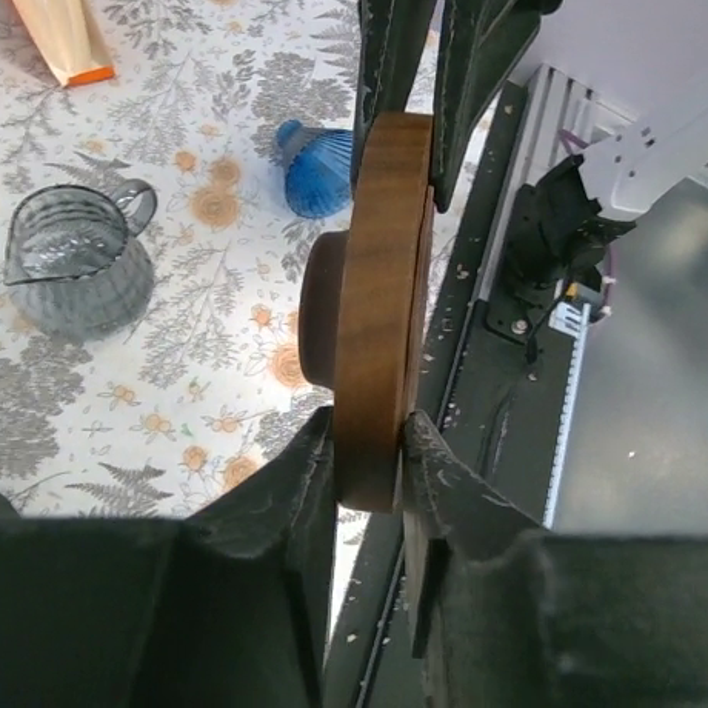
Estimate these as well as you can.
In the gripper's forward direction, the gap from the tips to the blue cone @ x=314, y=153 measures 39 centimeters.
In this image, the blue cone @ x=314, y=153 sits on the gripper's left.
